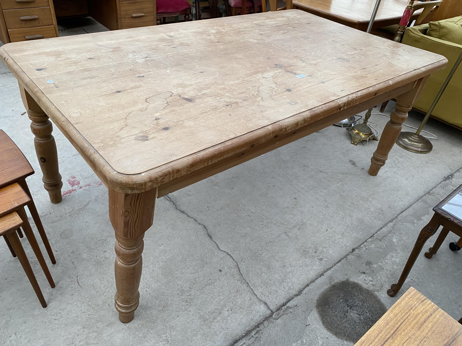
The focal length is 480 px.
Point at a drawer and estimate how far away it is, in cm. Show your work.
Pixel: (27, 17)
Endpoints: (4, 19), (52, 16)
Span in pixels = √((52 - 4)² + (19 - 16)²) = 48 px
Real span ≈ 39.7 cm
Depth = focal length · real span / span in pixels = 480 · 39.7 / 48 = 397.0 cm
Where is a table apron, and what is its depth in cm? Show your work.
Pixel: (277, 142)
Endpoints: (157, 194), (414, 83)
Span in pixels = √((414 - 157)² + (194 - 83)²) = 280 px
Real span ≈ 134.5 cm
Depth = focal length · real span / span in pixels = 480 · 134.5 / 280 = 230.6 cm
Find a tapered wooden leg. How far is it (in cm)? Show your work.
Pixel: (129, 245)
Endpoints: (125, 322), (133, 194)
Span in pixels = √((133 - 125)² + (322 - 194)²) = 128 px
Real span ≈ 56.7 cm
Depth = focal length · real span / span in pixels = 480 · 56.7 / 128 = 212.6 cm
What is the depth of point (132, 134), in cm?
201.7
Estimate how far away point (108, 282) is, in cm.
253.7
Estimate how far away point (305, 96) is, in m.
2.354
